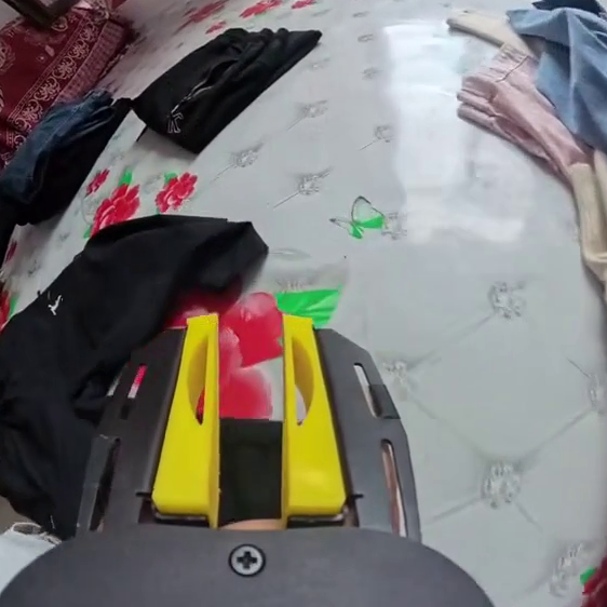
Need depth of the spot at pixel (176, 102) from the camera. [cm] 49.2 cm
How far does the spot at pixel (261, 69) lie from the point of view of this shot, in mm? 496 mm
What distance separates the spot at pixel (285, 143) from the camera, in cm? 43.2 cm
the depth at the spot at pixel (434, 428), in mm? 244 mm
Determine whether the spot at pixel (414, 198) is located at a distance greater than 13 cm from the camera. yes
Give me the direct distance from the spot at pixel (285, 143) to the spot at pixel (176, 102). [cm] 27.4 cm
